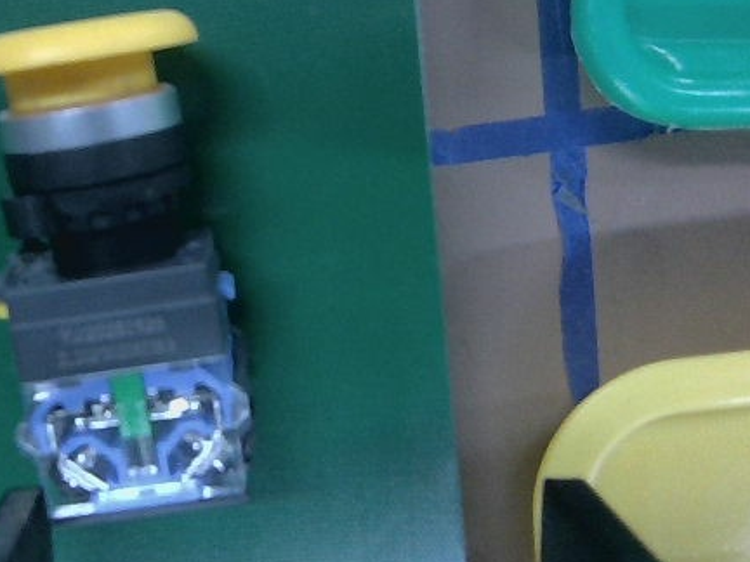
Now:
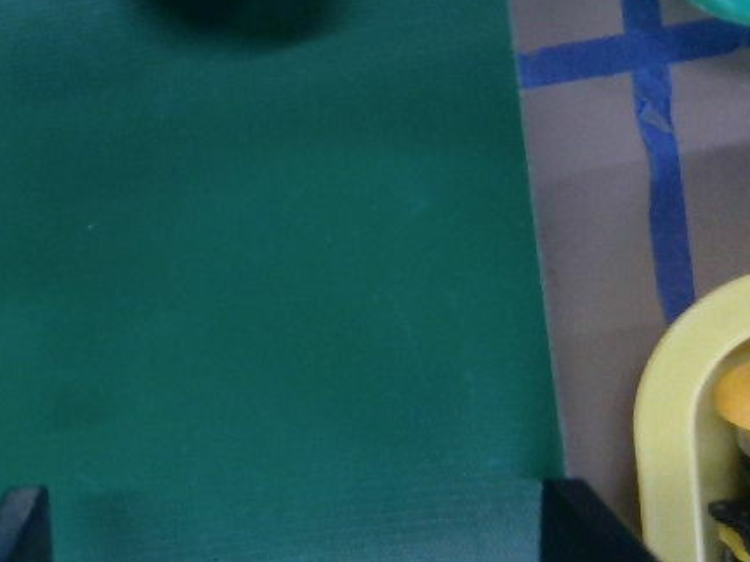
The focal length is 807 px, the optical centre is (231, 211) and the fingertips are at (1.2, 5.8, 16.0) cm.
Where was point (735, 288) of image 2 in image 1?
[639, 374]
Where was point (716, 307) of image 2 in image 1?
[620, 391]
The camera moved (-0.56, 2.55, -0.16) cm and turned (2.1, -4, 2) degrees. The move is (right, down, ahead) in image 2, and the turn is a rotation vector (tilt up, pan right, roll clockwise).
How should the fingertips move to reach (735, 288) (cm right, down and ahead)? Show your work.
Match in image 1: (639, 374)
Lens distortion: small
Corrected for the turn = (639, 374) rotated by (-2.1, 4, -2) degrees = (722, 396)
Shift in y = 396 - 288 = 108 px
Pixels from centre = 396 - 211 = 185 px
Depth = (focal length * move down - pixels from centre * move ahead) / shift = (807 * 2.55 - 185 * (-0.16)) / 108 = (2057.85 - (-29.6)) / 108 = 2087.45 / 108 = 19.3 cm
Right of the camera = (x - centre x) * depth / focal length = (735 - 231) * 19.3 / 807 = 12.1 cm
Down from the camera = (y - centre y) * depth / focal length = (288 - 211) * 19.3 / 807 = 1.8 cm
Offset = (right, down, depth) - fingertips = (12.1, 1.8, 19.3) - (1.2, 5.8, 16.0) = (10.9, -4.0, 3.3) cm
Would closing now pinch that exact spot? no
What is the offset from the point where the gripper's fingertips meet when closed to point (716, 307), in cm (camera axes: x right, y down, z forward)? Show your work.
Match in image 1: (620, 391)
Lens distortion: small
Corrected for the turn = (620, 391) rotated by (-2.1, 4, -2) degrees = (703, 414)
Shift in y = 414 - 307 = 107 px
Pixels from centre = 414 - 211 = 203 px
Depth = (focal length * move down - pixels from centre * move ahead) / shift = (807 * 2.55 - 203 * (-0.16)) / 107 = (2057.85 - (-32.48)) / 107 = 2090.33 / 107 = 19.5 cm
Right of the camera = (x - centre x) * depth / focal length = (716 - 231) * 19.5 / 807 = 11.7 cm
Down from the camera = (y - centre y) * depth / focal length = (307 - 211) * 19.5 / 807 = 2.3 cm
Offset = (right, down, depth) - fingertips = (11.7, 2.3, 19.5) - (1.2, 5.8, 16.0) = (10.5, -3.5, 3.5) cm
Would closing now pinch that exact spot? no
